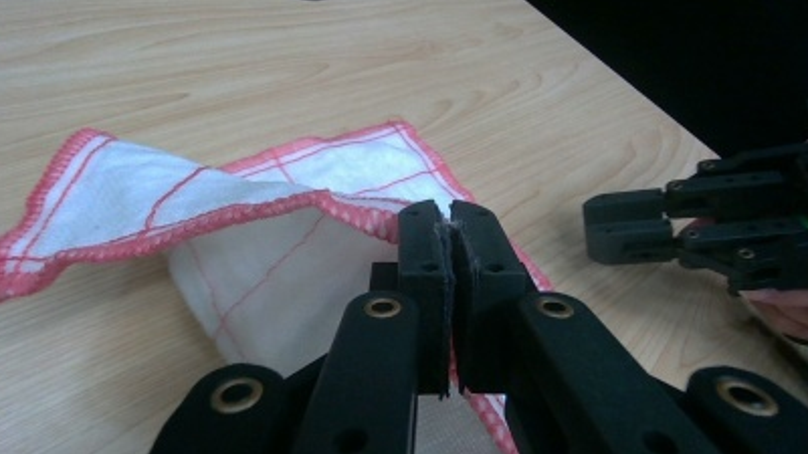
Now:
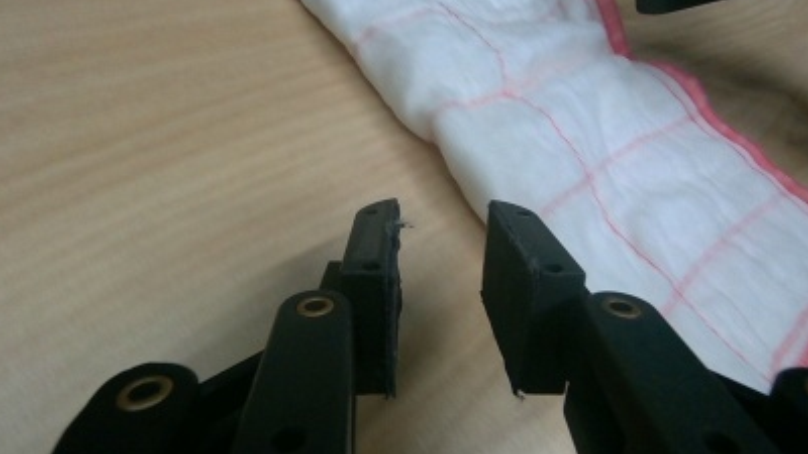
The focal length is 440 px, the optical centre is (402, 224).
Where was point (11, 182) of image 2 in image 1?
out of view
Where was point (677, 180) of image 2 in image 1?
hidden
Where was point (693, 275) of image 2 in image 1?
out of view
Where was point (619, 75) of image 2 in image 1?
hidden
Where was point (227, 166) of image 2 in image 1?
out of view
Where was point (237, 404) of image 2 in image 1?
on the gripper
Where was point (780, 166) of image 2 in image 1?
hidden
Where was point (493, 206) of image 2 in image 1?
on the gripper
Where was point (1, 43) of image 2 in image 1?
out of view
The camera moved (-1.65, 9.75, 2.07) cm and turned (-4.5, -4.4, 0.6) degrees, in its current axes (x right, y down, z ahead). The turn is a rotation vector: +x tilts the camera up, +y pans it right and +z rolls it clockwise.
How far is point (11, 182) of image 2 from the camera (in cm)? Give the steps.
Same point in image 1: out of view, so can't triangulate
Depth by eye ~ 11.6 cm
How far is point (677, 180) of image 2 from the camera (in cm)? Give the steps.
Same point in image 1: hidden, so can't triangulate
Depth by eye ~ 17.6 cm
